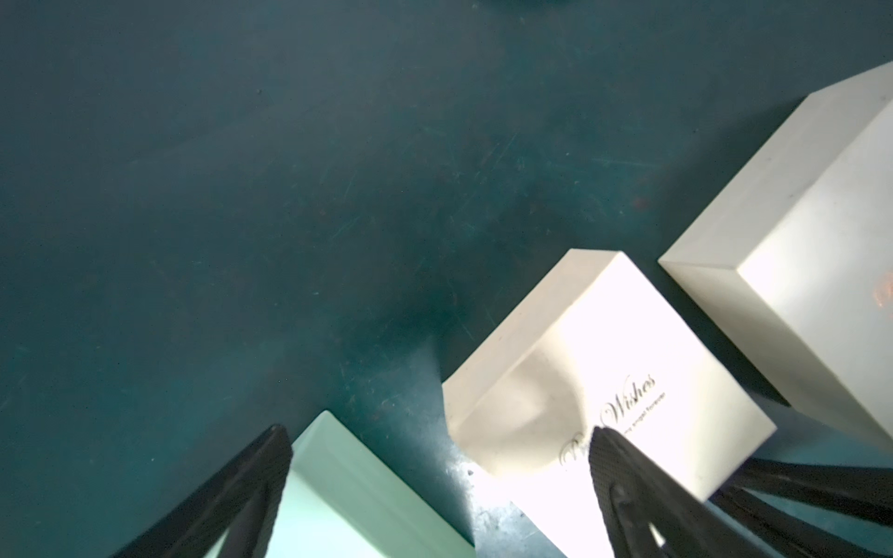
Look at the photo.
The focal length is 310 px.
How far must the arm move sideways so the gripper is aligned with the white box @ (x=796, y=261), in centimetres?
Right: 11.2 cm
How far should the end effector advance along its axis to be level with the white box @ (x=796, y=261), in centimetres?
2.7 cm
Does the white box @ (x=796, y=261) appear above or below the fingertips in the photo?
Above
